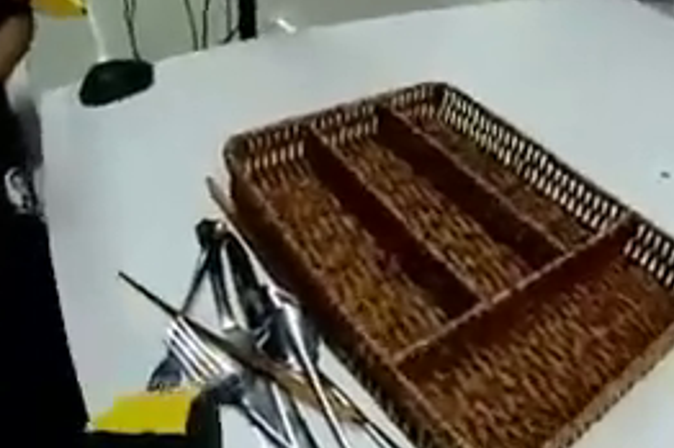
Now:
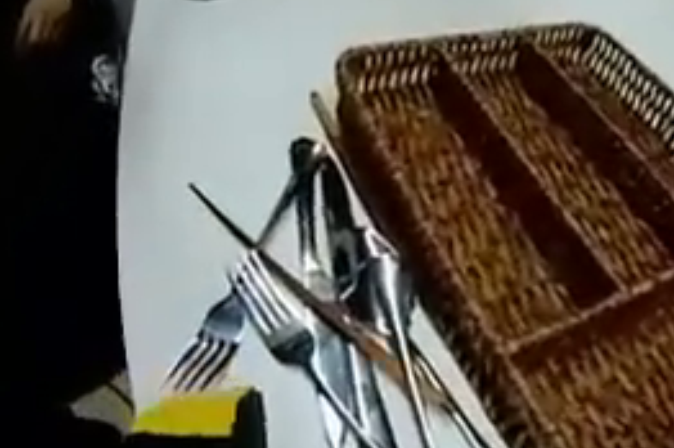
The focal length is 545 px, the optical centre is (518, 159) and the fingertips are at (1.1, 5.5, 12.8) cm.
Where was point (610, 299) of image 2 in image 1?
[474, 309]
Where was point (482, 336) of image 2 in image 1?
[372, 353]
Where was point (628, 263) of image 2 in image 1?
[495, 281]
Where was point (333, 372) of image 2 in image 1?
[261, 406]
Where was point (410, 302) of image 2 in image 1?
[314, 340]
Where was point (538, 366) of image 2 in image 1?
[428, 376]
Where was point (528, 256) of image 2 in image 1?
[408, 289]
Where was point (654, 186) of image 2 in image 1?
[506, 213]
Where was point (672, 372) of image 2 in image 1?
[548, 365]
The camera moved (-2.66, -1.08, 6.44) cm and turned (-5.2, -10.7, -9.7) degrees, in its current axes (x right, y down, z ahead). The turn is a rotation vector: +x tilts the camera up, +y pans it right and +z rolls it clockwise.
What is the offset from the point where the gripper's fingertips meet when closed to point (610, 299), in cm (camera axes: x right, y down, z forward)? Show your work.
Match in image 1: (474, 309)
Lens distortion: too large to triangulate
Depth by eye ≈ 27.6 cm
Right of the camera ≈ 4.8 cm
Down from the camera ≈ 7.3 cm
From the fingertips = (right, down, depth) - fingertips = (4.8, 7.3, 27.6) - (1.1, 5.5, 12.8) = (3.7, 1.8, 14.8) cm
Between the fingers? no
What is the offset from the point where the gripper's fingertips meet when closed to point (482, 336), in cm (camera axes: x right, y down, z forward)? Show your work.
Match in image 1: (372, 353)
Lens distortion: too large to triangulate
Depth by eye ≈ 25.2 cm
Right of the camera ≈ -1.8 cm
Down from the camera ≈ 8.5 cm
From the fingertips = (right, down, depth) - fingertips = (-1.8, 8.5, 25.2) - (1.1, 5.5, 12.8) = (-2.9, 3.0, 12.4) cm
Between the fingers? no
